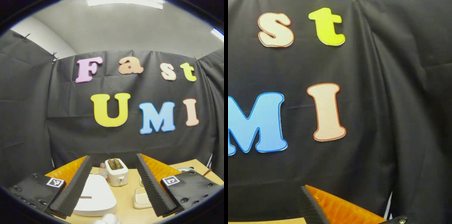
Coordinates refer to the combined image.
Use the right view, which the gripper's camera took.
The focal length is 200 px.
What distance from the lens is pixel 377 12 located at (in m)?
1.09

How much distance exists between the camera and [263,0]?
869 millimetres

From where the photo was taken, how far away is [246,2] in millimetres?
817

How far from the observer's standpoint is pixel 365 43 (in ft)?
3.62

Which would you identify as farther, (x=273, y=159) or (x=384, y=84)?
(x=384, y=84)

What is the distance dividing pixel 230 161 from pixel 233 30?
28.51 inches

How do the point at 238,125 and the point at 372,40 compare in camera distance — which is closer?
the point at 238,125

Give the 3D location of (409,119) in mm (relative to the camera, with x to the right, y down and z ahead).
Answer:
(370, 39, 942)

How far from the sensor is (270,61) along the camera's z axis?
842mm

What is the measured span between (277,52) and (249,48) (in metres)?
0.14

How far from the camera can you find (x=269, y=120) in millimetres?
815

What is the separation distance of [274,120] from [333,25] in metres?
0.73

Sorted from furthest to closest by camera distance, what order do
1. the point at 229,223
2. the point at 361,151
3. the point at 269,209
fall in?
the point at 361,151 → the point at 269,209 → the point at 229,223

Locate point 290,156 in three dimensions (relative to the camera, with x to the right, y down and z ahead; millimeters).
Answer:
(-217, 232, 852)

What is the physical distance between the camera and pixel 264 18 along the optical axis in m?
0.86

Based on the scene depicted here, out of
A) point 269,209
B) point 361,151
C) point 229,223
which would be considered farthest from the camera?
point 361,151

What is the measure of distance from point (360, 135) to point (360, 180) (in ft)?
0.87

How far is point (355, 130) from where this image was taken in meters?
1.01

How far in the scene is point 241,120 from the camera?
0.75 m

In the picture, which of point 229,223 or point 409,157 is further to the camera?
point 409,157

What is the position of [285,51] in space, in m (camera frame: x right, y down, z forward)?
(-0.250, -0.343, 0.887)

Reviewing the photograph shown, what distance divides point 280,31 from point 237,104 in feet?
1.61

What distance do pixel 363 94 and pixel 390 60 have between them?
0.27 meters
